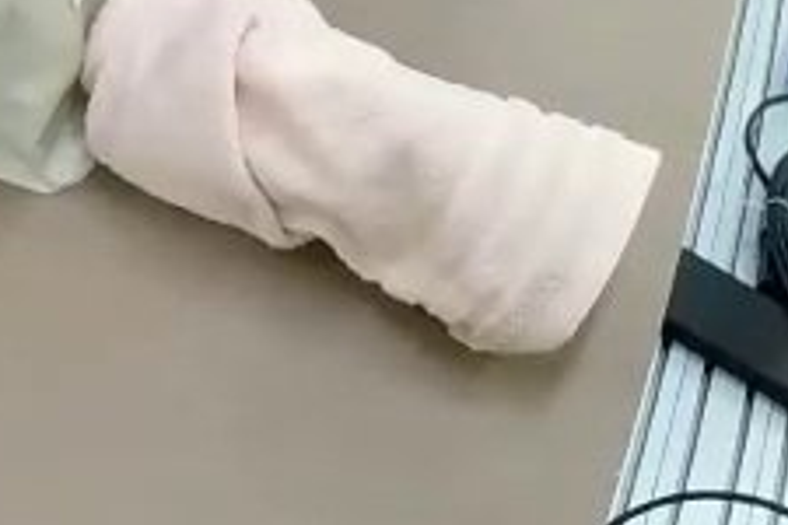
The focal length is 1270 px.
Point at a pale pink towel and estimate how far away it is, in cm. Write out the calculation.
Position in the image: (355, 148)
Edges: (86, 42), (613, 270)
Span in the image = √((613 − 86)² + (270 − 42)²) = 574 px
Physical span ≈ 23.7 cm
Depth = focal length × physical span / span in the image = 1270 × 23.7 / 574 = 52.4 cm
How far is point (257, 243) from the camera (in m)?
0.552
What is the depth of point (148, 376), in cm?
50.2
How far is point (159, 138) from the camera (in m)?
0.513
